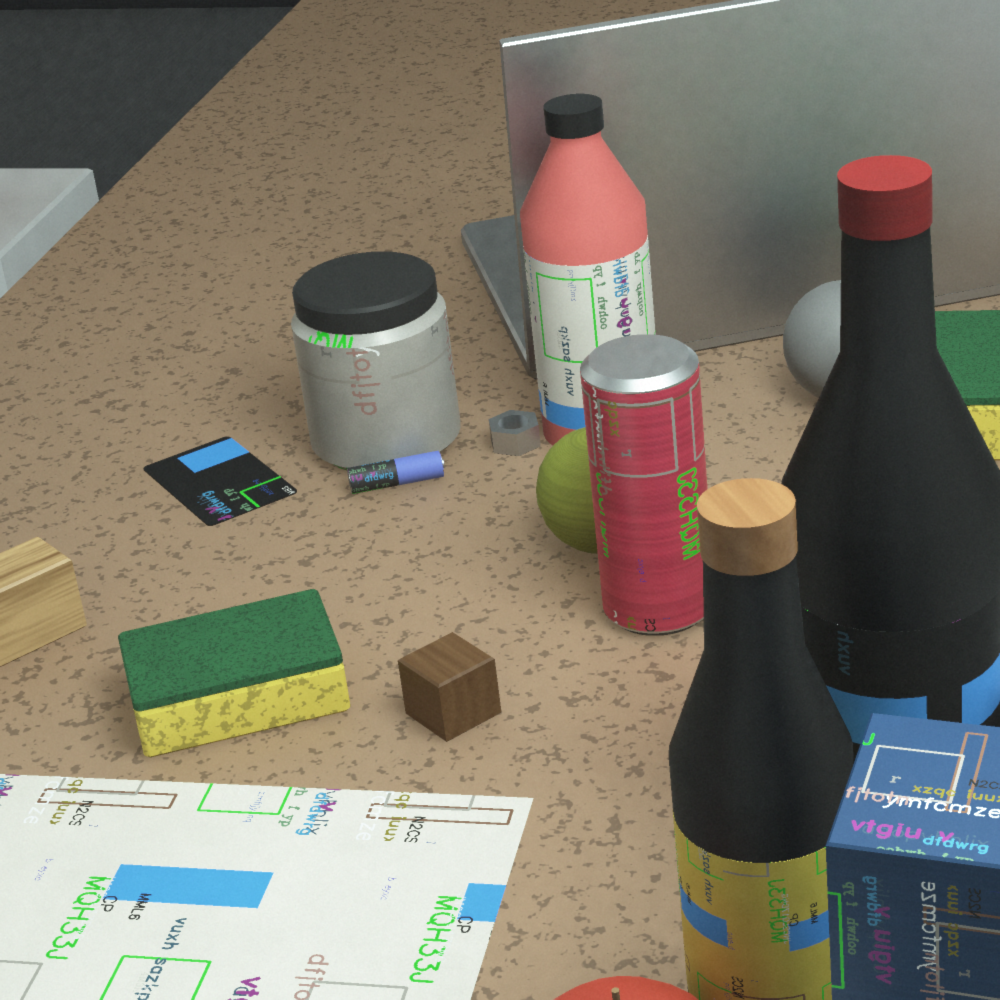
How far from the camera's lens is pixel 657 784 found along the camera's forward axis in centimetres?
94.9

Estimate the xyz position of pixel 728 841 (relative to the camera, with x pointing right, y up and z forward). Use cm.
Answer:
(7.3, -10.9, 71.8)

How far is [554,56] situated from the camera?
46.12 inches

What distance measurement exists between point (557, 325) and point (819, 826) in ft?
1.643

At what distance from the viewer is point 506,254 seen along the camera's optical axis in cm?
142.0

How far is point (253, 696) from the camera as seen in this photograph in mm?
1001

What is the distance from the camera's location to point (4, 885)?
36.82 inches

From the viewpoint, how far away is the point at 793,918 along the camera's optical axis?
73.0cm

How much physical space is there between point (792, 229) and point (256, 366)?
328mm

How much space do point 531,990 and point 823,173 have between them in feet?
1.861

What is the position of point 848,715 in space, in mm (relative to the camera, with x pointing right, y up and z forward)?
(122, -75, 787)

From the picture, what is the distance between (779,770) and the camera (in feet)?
2.314

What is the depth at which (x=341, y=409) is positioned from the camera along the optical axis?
3.906 feet

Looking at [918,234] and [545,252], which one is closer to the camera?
[918,234]

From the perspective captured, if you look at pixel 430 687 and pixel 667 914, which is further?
pixel 430 687

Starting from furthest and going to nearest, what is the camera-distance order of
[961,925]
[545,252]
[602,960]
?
[545,252]
[602,960]
[961,925]

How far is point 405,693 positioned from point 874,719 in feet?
1.264
